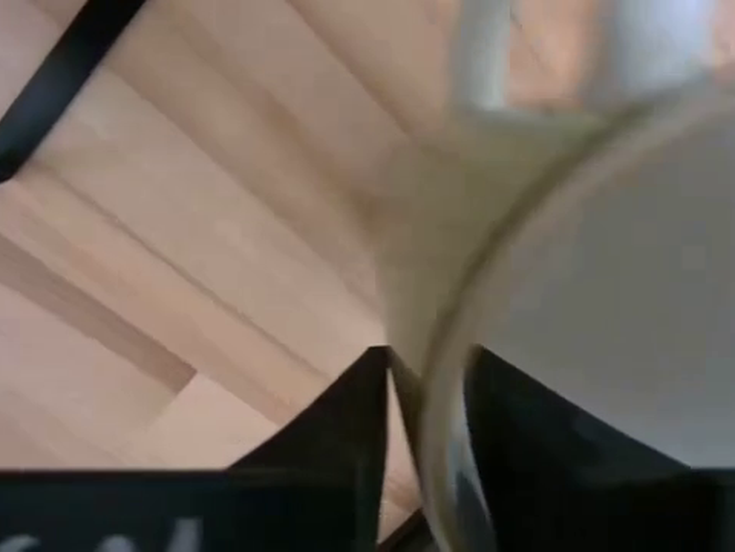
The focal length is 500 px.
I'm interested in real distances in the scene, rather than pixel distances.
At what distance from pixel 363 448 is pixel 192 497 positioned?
3.2cm

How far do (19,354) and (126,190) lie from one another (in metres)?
0.07

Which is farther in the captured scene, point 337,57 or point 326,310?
point 326,310

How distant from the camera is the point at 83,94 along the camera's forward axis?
0.16 meters

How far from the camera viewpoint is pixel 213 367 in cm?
19.7

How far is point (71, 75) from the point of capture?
15.6 cm

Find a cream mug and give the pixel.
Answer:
[663,292]

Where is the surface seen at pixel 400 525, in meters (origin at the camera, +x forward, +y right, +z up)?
(0.242, 0.016, -0.122)

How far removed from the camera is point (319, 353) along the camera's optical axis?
0.665ft

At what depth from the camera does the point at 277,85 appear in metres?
0.17

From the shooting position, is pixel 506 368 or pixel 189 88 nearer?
pixel 506 368

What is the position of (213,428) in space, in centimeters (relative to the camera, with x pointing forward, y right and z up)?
(20.6, -6.3, -6.3)

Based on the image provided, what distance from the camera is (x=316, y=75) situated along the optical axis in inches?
6.65

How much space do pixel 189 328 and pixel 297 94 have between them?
95 mm

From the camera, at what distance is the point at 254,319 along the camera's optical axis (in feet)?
0.63

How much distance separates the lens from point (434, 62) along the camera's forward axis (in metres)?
0.17

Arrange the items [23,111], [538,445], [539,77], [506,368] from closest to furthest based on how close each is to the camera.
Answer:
[538,445] → [506,368] → [23,111] → [539,77]

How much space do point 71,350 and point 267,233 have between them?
3.30 inches
